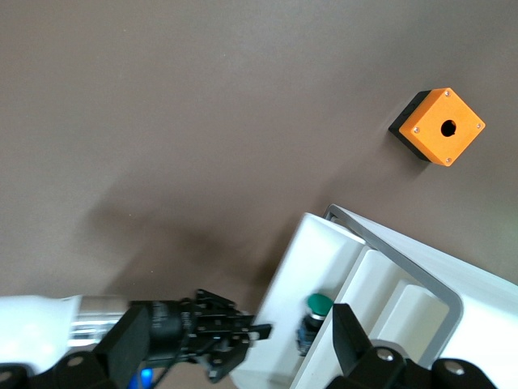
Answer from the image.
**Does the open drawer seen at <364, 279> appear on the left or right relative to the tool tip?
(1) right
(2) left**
(1)

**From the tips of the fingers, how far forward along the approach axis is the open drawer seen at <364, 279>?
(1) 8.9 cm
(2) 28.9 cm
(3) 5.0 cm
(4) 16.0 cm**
(4)

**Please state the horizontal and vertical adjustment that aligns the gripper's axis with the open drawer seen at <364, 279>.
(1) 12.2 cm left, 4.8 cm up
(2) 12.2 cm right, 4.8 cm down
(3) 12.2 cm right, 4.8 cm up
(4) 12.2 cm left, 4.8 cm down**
(2)

